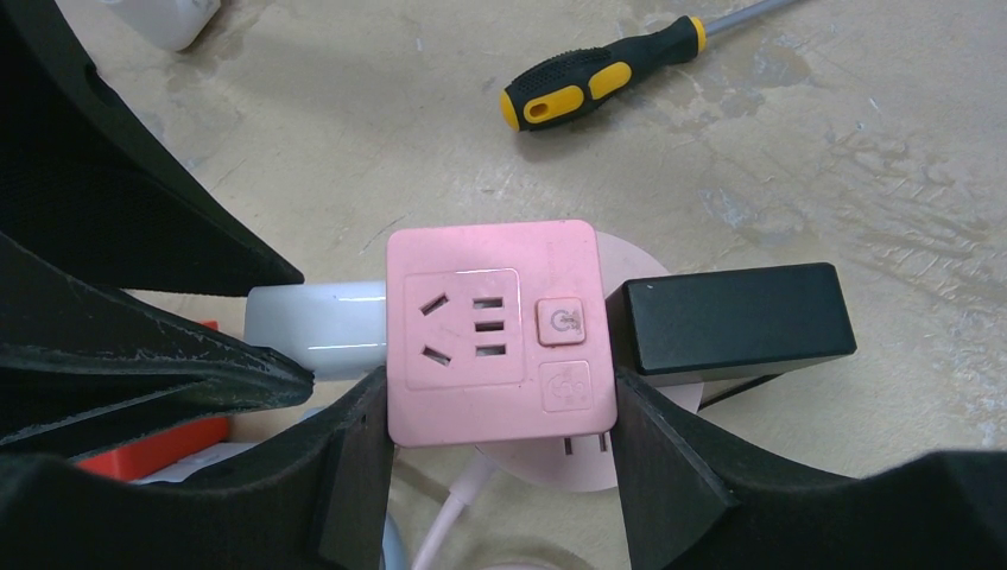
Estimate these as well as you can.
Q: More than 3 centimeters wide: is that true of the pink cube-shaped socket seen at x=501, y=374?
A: yes
